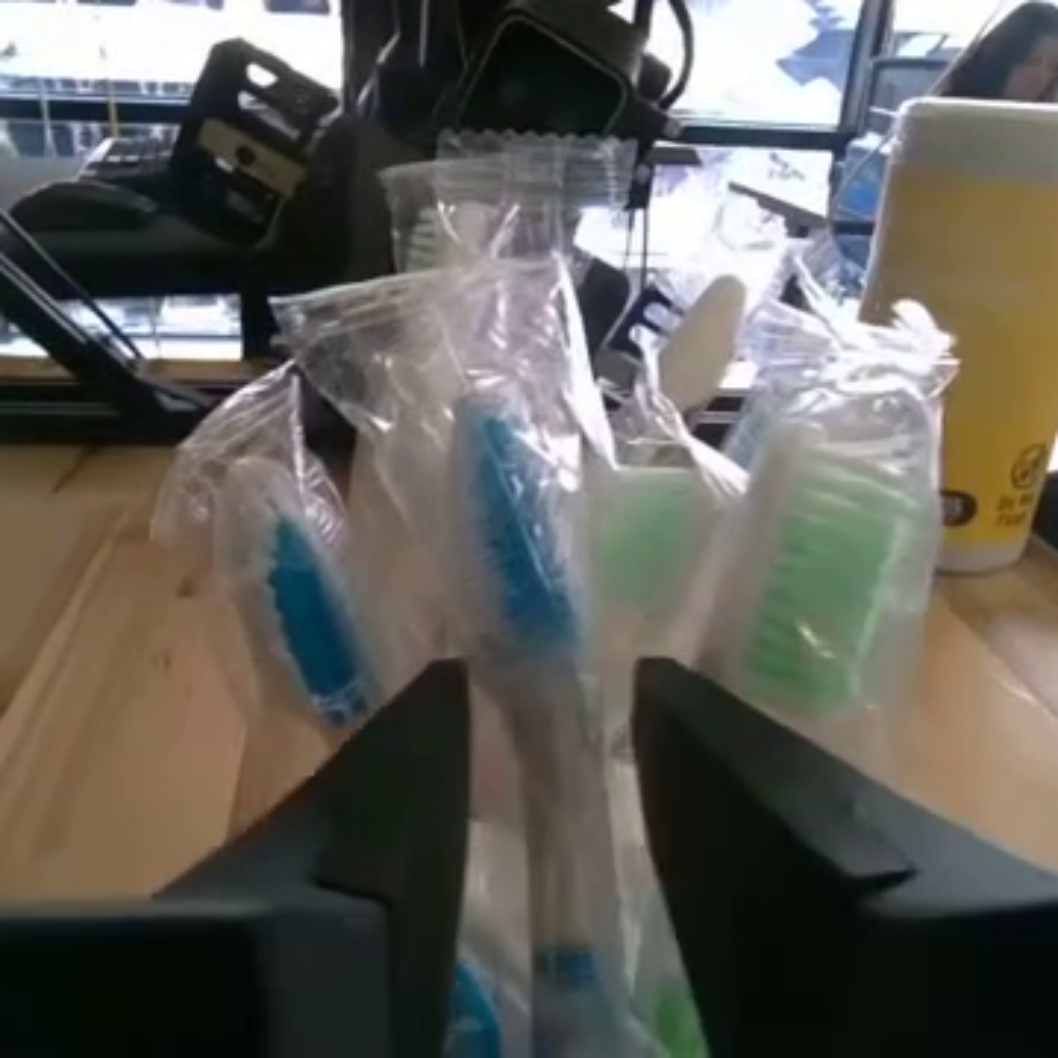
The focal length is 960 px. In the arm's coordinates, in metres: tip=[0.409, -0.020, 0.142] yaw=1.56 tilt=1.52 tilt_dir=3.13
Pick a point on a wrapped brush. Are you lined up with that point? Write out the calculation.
Wrapped brush: at (515, 601)
Spot straight below the gripper: (550, 895)
Offset right in the image ≈ -0.005 m
Offset up in the image ≈ 0.015 m
Image right, in the arm's axes = (cos(yaw), sin(yaw)) = (cos(1.56), sin(1.56)) = (0.011, 1.000)
Image up, in the arm's axes = (-sin(yaw), cos(yaw)) = (-1.000, 0.011)
Move = offset right × image right + offset up × image up = -0.005 × (0.011, 1.000) + 0.015 × (-1.000, 0.011) = (-0.015, -0.005) m
Target = tip + move = (0.409, -0.020) + (-0.015, -0.005) = (0.394, -0.025) m
Length of the move = √((-0.015)² + (-0.005)²) = 0.016 m
Lined up (within 0.02 m)? 0.016 < 0.02, so yes
